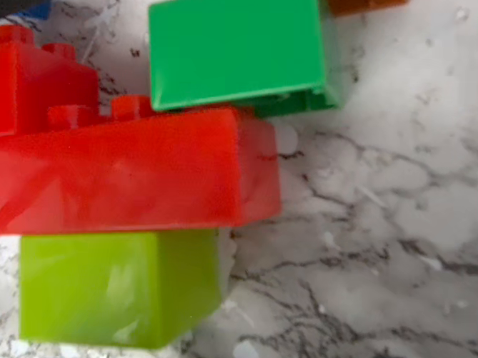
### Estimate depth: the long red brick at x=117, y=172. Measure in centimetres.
about 9.0 cm

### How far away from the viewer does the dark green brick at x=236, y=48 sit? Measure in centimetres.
about 8.4 cm

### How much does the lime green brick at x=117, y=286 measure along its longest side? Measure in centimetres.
about 4.3 cm

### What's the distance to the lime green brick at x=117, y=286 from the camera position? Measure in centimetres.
about 8.9 cm

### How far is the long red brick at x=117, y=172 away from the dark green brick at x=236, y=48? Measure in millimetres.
about 31 mm

